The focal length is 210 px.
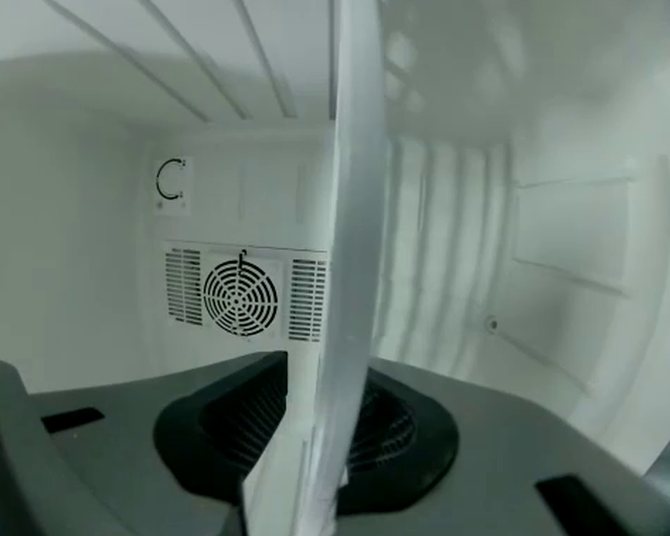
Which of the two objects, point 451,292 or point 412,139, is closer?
point 412,139

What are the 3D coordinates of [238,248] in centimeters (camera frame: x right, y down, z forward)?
(-9.3, -1.8, 19.2)

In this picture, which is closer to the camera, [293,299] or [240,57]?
[240,57]

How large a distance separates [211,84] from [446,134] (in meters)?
0.197

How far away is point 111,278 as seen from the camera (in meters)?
0.144

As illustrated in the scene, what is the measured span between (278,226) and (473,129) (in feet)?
0.648

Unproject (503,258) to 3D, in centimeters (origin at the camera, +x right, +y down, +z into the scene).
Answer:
(16.7, -0.6, 18.7)

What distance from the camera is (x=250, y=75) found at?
9.8 cm

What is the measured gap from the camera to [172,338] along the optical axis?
211 millimetres

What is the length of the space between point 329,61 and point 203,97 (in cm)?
9.8

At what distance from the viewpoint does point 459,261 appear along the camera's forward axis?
0.654 ft

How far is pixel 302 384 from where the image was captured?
0.222 meters

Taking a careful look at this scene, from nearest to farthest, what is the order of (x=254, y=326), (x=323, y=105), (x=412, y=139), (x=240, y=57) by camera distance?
(x=240, y=57), (x=323, y=105), (x=412, y=139), (x=254, y=326)

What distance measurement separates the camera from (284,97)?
0.125m

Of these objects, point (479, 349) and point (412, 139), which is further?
point (479, 349)

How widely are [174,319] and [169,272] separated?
57 millimetres

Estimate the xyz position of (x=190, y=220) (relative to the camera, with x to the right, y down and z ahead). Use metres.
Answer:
(-0.147, -0.047, 0.185)

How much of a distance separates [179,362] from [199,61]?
30.4cm

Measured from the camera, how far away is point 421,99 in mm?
126

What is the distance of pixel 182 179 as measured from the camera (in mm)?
175

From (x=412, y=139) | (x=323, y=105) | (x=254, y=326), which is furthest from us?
(x=254, y=326)

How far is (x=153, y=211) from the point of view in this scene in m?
0.180

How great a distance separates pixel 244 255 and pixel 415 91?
196 mm
